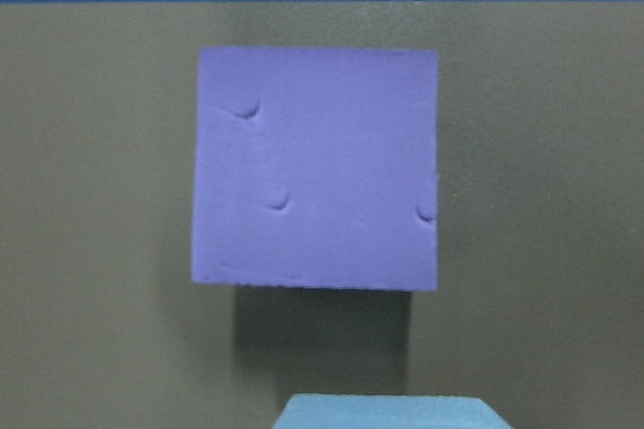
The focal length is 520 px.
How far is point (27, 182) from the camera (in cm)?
19.4
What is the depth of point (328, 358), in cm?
18.7
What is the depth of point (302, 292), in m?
0.19
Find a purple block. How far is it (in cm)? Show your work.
Pixel: (316, 144)
Endpoints: (196, 163), (435, 171)
Apparent size = √((435 - 196)² + (171 - 163)²) = 239 px
Physical size ≈ 6.0 cm
Depth = focal length × physical size / apparent size = 520 × 6.0 / 239 = 13.1 cm
